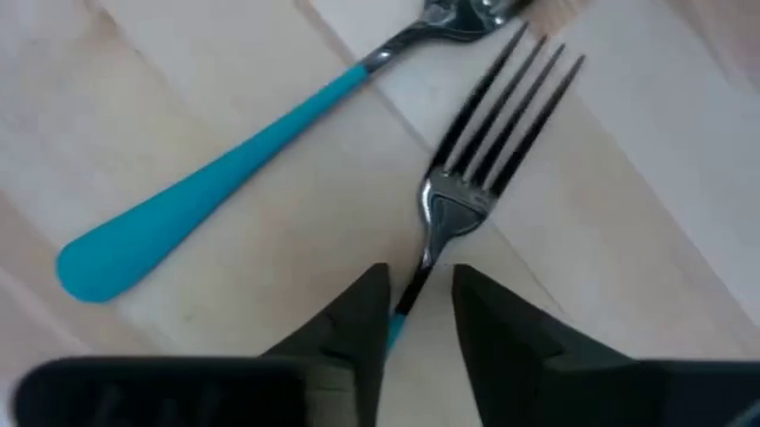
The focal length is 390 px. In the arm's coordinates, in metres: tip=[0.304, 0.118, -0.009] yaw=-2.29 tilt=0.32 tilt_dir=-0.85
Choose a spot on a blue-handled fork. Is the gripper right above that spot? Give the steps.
Blue-handled fork: pixel (492, 113)
Going straight down, the gripper lands at: (424, 279)
Offset right in the image ≈ 0.018 m
Offset up in the image ≈ 0.046 m
Image right, in the arm's axes = (cos(yaw), sin(yaw)) = (cos(-2.29), sin(-2.29)) = (-0.659, -0.752)
Image up, in the arm's axes = (-sin(yaw), cos(yaw)) = (0.752, -0.659)
Move = offset right × image right + offset up × image up = 0.018 × (-0.659, -0.752) + 0.046 × (0.752, -0.659) = (0.023, -0.044) m
Goal = tip + move = (0.304, 0.118) + (0.023, -0.044) = (0.327, 0.074) m
Distance to move = √(0.023² + (-0.044)²) = 0.050 m
Lined up (within 0.02 m)? 0.050 ≥ 0.02, so no
